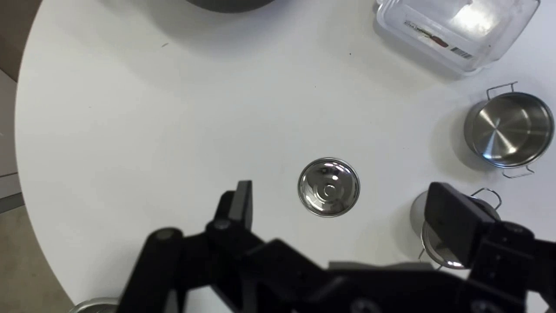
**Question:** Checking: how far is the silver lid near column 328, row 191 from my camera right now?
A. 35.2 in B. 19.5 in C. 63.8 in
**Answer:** B.

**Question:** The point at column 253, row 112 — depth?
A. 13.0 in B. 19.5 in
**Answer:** B.

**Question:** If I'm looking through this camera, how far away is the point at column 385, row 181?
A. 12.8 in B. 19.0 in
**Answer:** B.

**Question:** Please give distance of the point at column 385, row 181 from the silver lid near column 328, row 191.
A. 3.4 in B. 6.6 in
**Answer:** A.

